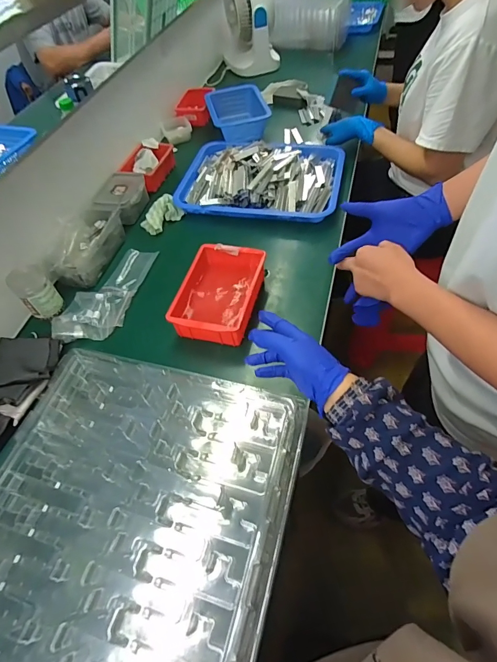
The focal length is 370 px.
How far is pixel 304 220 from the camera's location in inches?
32.66

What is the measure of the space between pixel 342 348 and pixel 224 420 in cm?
79.9

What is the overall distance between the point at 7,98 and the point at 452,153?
6.606 ft

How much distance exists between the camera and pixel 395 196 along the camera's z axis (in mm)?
1073

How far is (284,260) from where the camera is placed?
80.6 centimetres

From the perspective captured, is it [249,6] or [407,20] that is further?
[407,20]

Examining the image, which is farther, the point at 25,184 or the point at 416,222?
the point at 25,184

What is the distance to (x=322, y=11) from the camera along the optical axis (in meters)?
1.319

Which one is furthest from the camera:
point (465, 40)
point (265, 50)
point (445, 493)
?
point (265, 50)

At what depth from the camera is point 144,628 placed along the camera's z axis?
1.318ft

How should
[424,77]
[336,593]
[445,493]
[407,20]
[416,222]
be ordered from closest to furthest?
[445,493] < [416,222] < [424,77] < [336,593] < [407,20]

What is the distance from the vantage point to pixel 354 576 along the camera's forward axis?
3.603 ft

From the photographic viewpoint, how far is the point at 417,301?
0.465m

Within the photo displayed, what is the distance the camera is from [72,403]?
583 millimetres

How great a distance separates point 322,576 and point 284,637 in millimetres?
197

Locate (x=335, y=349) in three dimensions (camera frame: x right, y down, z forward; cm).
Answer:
(29.1, 6.2, 124.4)

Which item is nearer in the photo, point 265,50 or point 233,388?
point 233,388

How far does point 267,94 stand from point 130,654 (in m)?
1.375

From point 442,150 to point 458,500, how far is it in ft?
2.302

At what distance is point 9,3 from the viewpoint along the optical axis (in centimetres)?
46.3

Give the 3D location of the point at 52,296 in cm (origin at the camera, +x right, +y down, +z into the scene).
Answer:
(-37.9, -6.7, 71.7)

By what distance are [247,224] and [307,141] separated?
14.09 inches

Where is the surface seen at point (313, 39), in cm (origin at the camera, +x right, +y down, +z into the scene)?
(24.2, -108.9, 138.4)
